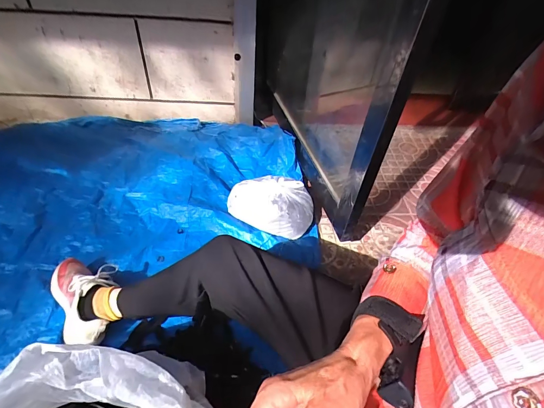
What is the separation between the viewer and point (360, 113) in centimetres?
163.5

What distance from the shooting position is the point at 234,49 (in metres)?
1.149

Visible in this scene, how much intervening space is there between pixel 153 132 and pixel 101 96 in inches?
8.83

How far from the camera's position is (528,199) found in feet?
0.601

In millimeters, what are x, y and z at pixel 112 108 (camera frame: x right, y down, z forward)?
(-645, -384, 1271)

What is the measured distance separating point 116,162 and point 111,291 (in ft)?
2.037

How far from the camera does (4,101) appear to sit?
119.6 centimetres

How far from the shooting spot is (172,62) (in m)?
1.149

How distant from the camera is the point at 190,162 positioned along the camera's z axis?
46.17 inches

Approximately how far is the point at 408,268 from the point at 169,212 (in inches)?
32.88

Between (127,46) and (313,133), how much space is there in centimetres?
77.8

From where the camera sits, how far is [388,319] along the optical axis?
0.909ft

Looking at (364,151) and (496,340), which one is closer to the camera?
(496,340)

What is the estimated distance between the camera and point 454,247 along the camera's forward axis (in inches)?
8.80

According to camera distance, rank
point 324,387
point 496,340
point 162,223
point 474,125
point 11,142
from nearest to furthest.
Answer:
1. point 496,340
2. point 324,387
3. point 162,223
4. point 11,142
5. point 474,125

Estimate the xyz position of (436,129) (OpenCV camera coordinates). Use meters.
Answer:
(0.856, -0.386, 1.642)

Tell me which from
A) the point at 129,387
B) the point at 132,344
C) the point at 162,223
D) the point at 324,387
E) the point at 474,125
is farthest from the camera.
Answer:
the point at 474,125

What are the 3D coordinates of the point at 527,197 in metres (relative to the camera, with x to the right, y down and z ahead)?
(0.149, -0.004, 0.184)

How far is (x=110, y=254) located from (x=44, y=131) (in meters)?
0.614

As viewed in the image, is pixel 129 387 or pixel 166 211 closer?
pixel 129 387

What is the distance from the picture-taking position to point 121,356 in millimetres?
378

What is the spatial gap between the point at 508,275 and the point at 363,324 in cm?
12.8

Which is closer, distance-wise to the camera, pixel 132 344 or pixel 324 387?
pixel 324 387
